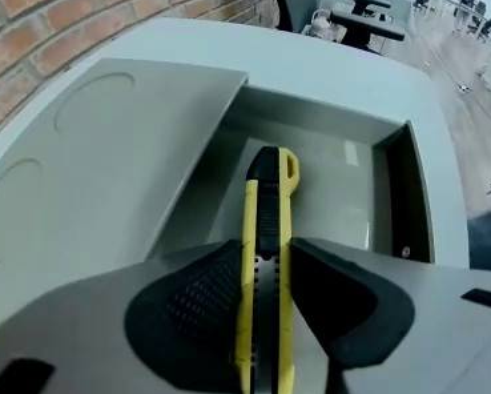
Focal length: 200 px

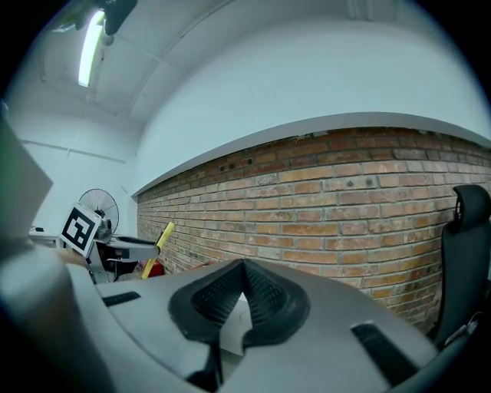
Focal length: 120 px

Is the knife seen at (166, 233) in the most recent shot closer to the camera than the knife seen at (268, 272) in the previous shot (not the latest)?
no

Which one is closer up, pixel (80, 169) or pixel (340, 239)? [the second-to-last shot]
pixel (80, 169)

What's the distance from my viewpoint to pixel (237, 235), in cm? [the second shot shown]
58.1 cm

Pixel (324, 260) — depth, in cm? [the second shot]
37.6 cm

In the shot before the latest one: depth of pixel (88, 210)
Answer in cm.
9.8 cm

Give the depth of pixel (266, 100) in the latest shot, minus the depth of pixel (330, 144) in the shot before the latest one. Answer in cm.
21.6 cm

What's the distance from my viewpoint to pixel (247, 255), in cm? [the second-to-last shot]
11.5 cm

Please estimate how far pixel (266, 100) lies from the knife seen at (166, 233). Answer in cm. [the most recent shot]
57.8 cm

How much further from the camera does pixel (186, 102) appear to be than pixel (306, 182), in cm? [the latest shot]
31.9 cm

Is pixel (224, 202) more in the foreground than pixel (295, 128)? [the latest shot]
no

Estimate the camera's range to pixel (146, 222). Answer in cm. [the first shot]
9.6 cm

